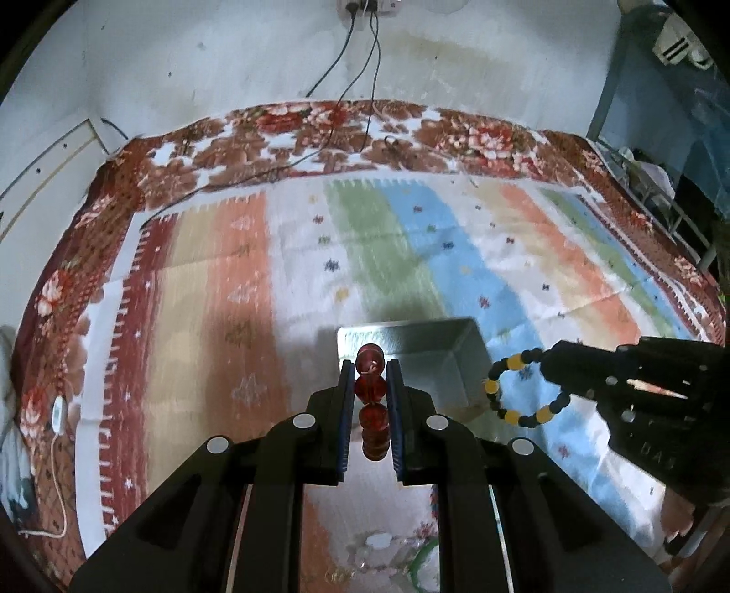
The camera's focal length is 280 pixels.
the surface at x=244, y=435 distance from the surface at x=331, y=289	21 cm
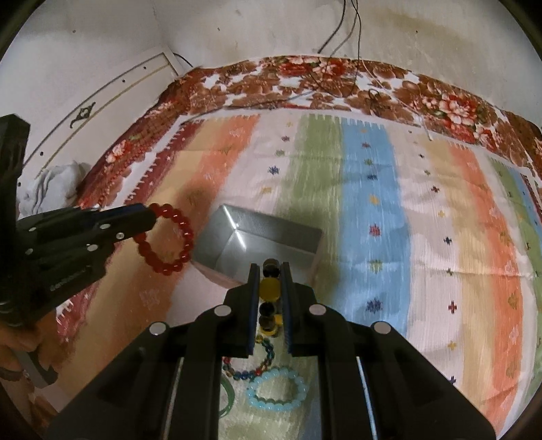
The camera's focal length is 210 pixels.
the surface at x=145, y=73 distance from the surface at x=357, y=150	104 cm
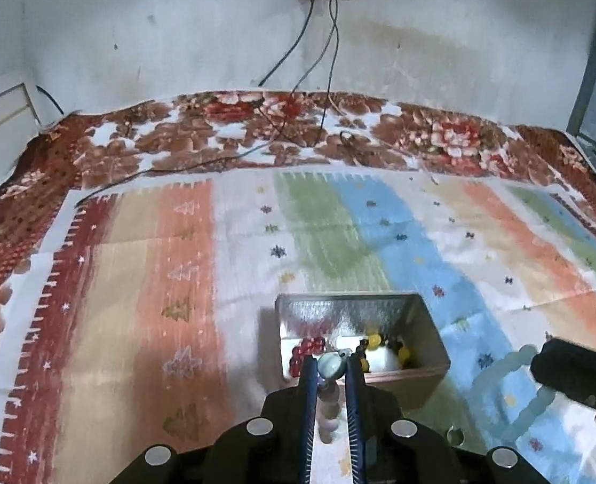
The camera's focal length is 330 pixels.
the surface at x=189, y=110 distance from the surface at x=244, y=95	17 cm
